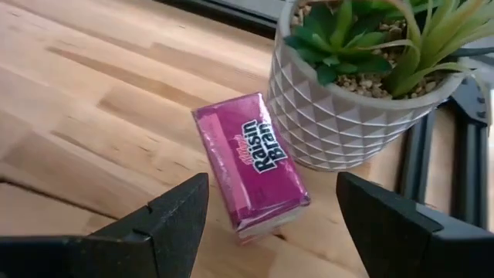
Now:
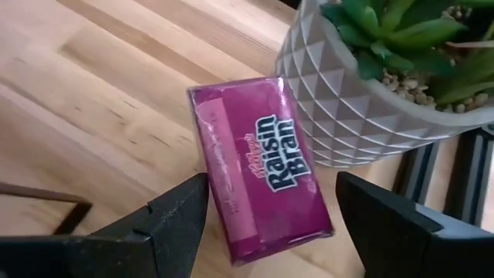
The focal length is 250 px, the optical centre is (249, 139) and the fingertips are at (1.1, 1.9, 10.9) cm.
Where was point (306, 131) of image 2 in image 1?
[297, 137]
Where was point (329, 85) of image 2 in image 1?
[303, 95]
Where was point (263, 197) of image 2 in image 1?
[252, 178]
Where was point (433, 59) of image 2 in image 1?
[376, 61]
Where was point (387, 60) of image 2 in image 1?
[337, 67]
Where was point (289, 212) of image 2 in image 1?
[272, 187]
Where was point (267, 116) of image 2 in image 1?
[250, 121]
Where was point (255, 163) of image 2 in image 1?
[244, 154]
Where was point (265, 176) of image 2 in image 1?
[252, 163]
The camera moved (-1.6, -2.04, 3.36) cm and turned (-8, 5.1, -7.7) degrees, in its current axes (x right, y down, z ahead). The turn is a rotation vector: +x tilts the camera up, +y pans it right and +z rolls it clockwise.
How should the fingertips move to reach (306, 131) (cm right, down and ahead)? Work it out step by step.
In image 1: (297, 137)
Lens distortion: small
Corrected for the turn = (297, 137) rotated by (8, -5.1, 7.7) degrees = (277, 107)
Shift in x = 277 - 306 = -29 px
Pixels from centre = 277 - 249 = 28 px
Depth = (focal length * move right - pixels from centre * move ahead) / shift = (250 * (-1.6) - 28 * 3.36) / (-29) = (-400 - 94.08) / (-29) = -494.08 / (-29) = 17.0 cm
Right of the camera = (x - centre x) * depth / focal length = (306 - 249) * 17.0 / 250 = 3.9 cm
Down from the camera = (y - centre y) * depth / focal length = (131 - 139) * 17.0 / 250 = -0.5 cm
Offset = (right, down, depth) - fingertips = (3.9, -0.5, 17.0) - (1.1, 1.9, 10.9) = (2.8, -2.4, 6.1) cm
Would the fingertips close on that exact spot? no
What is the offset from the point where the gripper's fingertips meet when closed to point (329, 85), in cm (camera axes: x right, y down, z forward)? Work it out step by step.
In image 1: (303, 95)
Lens distortion: small
Corrected for the turn = (303, 95) rotated by (8, -5.1, 7.7) degrees = (289, 65)
Shift in x = 289 - 329 = -40 px
Pixels from centre = 289 - 249 = 40 px
Depth = (focal length * move right - pixels from centre * move ahead) / shift = (250 * (-1.6) - 40 * 3.36) / (-40) = (-400 - 134.4) / (-40) = -534.4 / (-40) = 13.4 cm
Right of the camera = (x - centre x) * depth / focal length = (329 - 249) * 13.4 / 250 = 4.3 cm
Down from the camera = (y - centre y) * depth / focal length = (85 - 139) * 13.4 / 250 = -2.9 cm
Offset = (right, down, depth) - fingertips = (4.3, -2.9, 13.4) - (1.1, 1.9, 10.9) = (3.2, -4.8, 2.5) cm
Would the fingertips close on that exact spot? no
